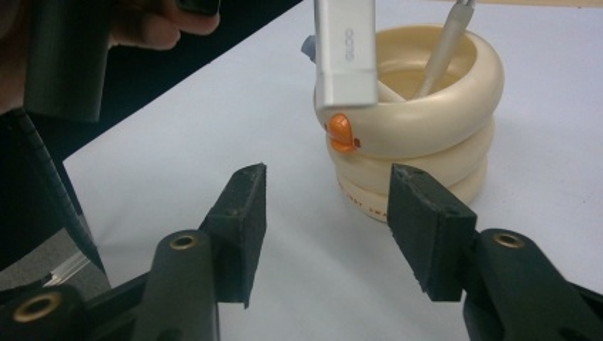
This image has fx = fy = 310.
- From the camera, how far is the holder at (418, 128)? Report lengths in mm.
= 142
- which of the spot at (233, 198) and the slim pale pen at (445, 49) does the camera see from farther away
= slim pale pen at (445, 49)
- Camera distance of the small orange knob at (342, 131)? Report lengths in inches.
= 6.2
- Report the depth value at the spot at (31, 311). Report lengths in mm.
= 50
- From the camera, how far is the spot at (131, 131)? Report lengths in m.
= 0.413
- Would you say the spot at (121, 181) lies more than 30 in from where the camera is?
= No
